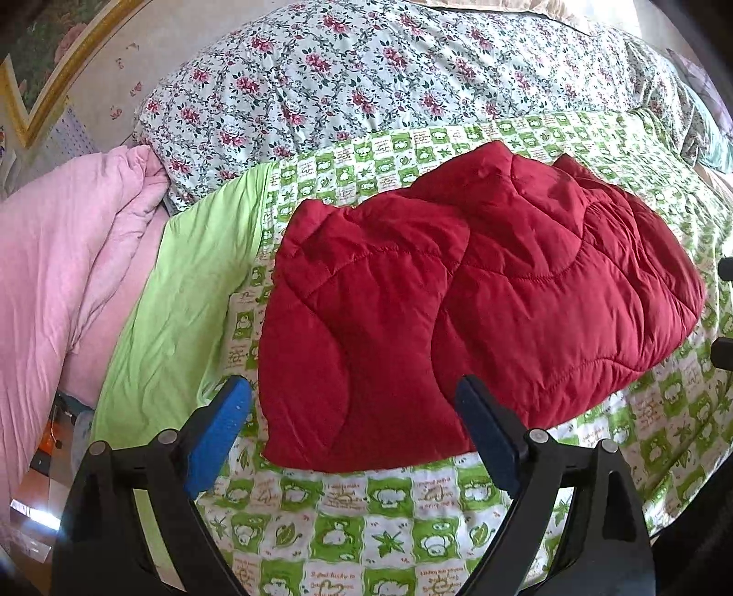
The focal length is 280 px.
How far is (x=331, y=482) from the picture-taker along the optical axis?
0.218 meters

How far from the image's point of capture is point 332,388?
0.203 meters

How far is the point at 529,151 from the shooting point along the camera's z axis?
429mm

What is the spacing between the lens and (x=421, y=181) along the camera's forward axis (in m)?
0.313

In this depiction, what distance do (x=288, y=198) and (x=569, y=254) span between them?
0.488 meters

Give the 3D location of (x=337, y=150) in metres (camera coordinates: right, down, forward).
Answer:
(-0.032, -0.306, 0.519)

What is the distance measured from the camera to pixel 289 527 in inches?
6.68

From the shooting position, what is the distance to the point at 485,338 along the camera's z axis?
178 mm

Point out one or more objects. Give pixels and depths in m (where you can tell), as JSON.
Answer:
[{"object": "floral quilt", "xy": [390, 82], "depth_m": 0.431}, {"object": "green-and-white patterned quilt", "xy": [367, 527], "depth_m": 0.171}, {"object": "pink duvet", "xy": [59, 275]}, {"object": "red quilted jacket", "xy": [467, 302], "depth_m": 0.195}]

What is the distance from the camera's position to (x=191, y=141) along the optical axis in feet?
1.559

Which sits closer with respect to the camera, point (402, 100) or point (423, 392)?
point (423, 392)

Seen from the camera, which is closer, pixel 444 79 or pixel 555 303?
pixel 555 303

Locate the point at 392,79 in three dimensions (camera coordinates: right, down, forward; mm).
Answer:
(76, -432, 426)

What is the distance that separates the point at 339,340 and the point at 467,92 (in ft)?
1.906

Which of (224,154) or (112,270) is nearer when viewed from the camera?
(112,270)

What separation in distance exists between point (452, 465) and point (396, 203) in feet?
0.881

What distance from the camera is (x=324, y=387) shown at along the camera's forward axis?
0.205 m

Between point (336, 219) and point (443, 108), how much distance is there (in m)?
0.407
